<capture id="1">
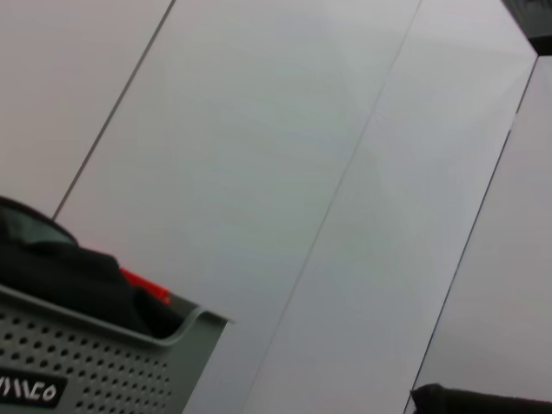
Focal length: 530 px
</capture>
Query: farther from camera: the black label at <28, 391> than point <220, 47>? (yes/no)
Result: No
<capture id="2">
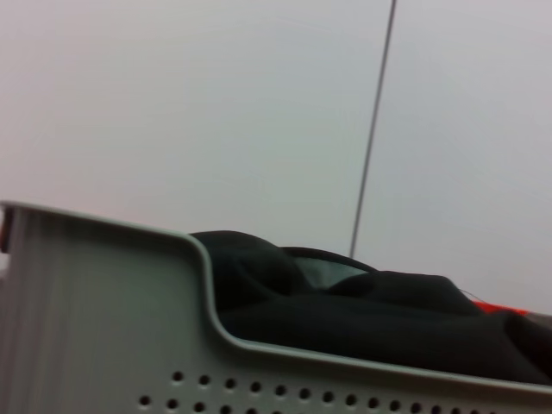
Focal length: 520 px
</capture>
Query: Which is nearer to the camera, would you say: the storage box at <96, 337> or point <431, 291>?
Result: The storage box at <96, 337>
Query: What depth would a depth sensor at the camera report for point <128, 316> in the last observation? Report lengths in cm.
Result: 19.2 centimetres
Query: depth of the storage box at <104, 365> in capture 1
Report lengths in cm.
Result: 37.8 centimetres
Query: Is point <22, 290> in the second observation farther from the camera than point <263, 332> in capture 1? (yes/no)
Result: No
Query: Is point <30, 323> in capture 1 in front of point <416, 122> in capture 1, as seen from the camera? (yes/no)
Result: Yes
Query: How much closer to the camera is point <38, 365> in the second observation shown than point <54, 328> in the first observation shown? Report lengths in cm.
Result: 15.7 centimetres
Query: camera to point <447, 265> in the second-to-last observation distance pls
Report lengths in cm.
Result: 109.0 centimetres
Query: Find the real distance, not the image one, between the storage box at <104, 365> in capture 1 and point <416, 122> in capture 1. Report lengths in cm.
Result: 76.8 centimetres
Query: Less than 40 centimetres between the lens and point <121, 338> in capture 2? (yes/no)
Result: Yes
